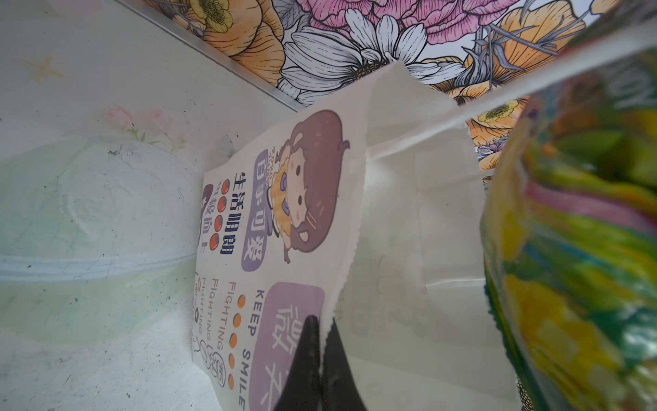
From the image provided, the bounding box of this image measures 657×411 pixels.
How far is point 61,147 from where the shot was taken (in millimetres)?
228

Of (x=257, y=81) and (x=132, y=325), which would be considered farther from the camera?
(x=257, y=81)

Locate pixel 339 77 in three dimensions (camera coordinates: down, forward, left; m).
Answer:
(-0.205, 0.420, -0.035)

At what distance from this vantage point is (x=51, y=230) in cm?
21.2

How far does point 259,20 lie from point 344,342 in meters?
0.41

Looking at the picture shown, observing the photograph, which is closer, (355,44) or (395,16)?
(395,16)

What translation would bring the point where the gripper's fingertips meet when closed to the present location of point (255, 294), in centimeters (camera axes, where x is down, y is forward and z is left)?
(0.3, 4.4, 3.8)

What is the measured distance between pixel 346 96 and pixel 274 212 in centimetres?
7.2

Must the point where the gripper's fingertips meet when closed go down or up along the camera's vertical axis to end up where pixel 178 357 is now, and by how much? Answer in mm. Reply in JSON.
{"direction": "down", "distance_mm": 110}

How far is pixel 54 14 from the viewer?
0.25m

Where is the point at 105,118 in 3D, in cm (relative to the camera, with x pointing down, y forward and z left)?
(-8.2, 25.6, 23.8)

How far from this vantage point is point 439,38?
0.35m

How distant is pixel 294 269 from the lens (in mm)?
111

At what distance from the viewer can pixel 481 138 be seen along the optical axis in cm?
54.6

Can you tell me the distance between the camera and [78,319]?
0.688 ft

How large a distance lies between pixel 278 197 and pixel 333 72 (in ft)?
1.15

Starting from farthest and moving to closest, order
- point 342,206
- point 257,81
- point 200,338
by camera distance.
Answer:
point 257,81 → point 200,338 → point 342,206

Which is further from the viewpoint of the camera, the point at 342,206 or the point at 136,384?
the point at 136,384

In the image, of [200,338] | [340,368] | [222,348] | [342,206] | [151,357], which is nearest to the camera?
[340,368]

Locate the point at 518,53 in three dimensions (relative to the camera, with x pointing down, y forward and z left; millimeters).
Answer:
(-210, 361, -311)

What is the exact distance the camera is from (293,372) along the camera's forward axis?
0.219 ft

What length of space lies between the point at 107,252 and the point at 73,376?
0.325ft

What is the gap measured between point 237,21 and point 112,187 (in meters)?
0.27

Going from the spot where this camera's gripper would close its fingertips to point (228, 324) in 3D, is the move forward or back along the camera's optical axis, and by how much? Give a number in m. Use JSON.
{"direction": "forward", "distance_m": 0.066}

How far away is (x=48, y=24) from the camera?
243 millimetres

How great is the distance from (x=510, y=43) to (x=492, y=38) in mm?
33

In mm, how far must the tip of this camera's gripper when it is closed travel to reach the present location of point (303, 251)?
32
